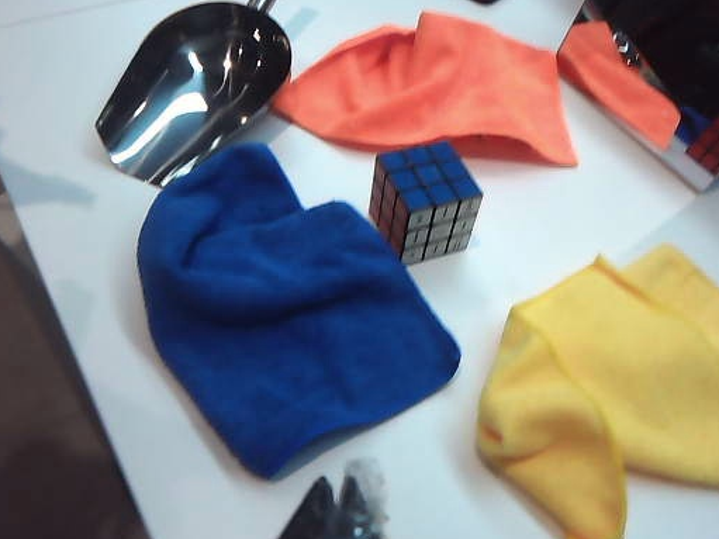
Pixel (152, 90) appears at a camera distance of 0.500 m.
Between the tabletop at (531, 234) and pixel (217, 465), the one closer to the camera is pixel (217, 465).
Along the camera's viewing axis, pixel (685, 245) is 0.490 m out.
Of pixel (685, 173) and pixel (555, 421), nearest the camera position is pixel (555, 421).
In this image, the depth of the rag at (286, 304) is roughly 0.395 m.
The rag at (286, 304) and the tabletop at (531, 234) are 0.204 m apart.
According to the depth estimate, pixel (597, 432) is 0.346 m from the camera.
